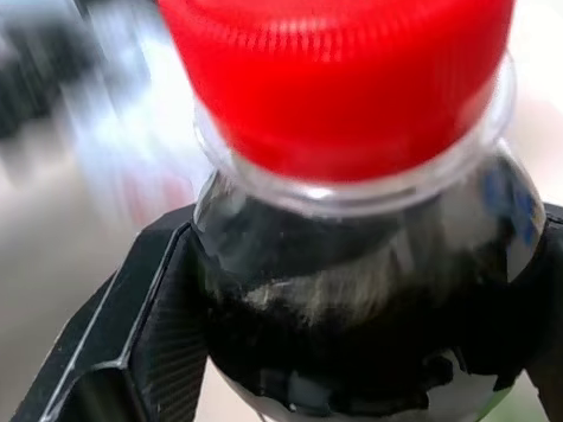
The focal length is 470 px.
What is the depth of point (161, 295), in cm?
6.4
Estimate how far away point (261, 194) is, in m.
0.062
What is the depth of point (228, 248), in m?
0.069
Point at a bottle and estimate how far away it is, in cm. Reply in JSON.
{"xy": [370, 217], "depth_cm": 6.1}
